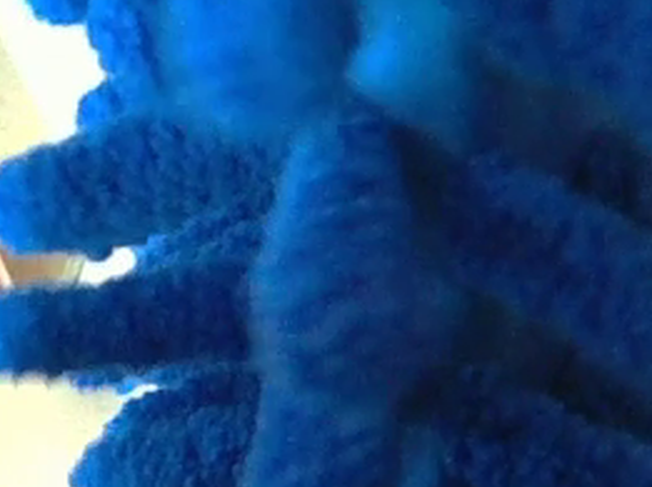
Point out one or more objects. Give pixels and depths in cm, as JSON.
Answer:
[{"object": "fibres", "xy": [473, 171], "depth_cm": 7.0}]

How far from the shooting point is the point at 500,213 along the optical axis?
69mm

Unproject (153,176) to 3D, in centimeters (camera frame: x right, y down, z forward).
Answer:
(-1.3, -0.5, 8.0)

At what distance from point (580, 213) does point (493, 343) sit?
1.4cm

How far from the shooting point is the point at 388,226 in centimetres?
6.7

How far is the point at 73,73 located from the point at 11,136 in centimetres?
3.1

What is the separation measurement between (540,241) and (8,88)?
0.945 feet

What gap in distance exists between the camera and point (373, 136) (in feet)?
0.227

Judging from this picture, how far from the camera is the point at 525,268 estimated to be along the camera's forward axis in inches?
2.70

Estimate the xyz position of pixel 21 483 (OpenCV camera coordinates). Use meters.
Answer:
(-0.153, 0.122, 0.508)

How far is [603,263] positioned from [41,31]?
274 mm

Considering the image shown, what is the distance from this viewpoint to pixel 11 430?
0.527 meters

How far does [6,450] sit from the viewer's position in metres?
0.517

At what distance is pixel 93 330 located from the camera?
0.079 metres

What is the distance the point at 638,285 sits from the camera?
0.066 meters
